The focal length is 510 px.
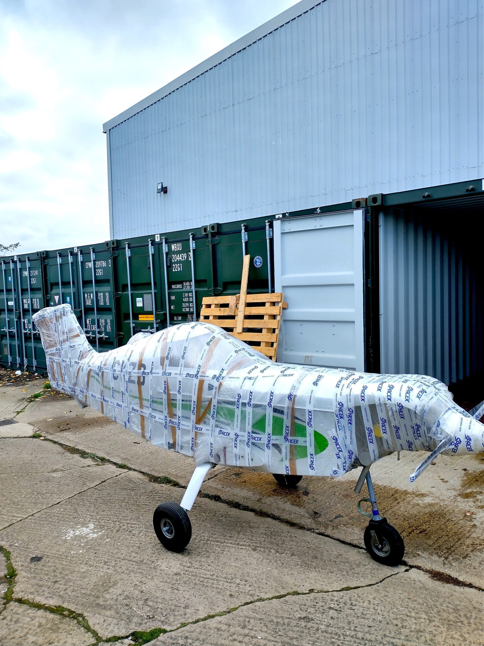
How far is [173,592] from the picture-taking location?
2.92 metres

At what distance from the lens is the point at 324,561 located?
321 centimetres

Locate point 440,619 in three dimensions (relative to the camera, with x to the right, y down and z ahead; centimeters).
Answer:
(102, 152, 259)

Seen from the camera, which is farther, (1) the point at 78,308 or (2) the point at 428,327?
(1) the point at 78,308

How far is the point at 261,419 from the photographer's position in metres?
3.15

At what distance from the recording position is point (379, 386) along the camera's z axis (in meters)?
2.74

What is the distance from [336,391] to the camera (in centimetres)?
288

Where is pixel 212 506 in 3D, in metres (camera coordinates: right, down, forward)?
(-0.24, 1.50, 4.12)

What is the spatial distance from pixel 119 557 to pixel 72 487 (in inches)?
56.1

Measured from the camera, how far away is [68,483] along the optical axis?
15.3ft

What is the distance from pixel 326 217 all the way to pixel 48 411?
193 inches

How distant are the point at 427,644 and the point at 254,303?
4.52m

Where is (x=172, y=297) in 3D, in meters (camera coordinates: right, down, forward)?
(-1.05, -0.38, 7.59)

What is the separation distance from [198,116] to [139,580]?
36.0 ft

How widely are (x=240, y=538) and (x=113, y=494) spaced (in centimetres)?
138

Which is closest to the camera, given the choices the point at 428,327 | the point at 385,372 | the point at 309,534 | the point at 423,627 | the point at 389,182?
the point at 423,627

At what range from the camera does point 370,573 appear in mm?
3027

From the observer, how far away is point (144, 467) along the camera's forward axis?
5062 millimetres

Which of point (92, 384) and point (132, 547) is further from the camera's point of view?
point (92, 384)

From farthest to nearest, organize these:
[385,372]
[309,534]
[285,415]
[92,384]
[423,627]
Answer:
[385,372], [92,384], [309,534], [285,415], [423,627]

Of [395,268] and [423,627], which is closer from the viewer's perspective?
[423,627]

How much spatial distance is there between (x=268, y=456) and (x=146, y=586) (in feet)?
3.43

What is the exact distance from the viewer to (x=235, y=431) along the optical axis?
3289mm
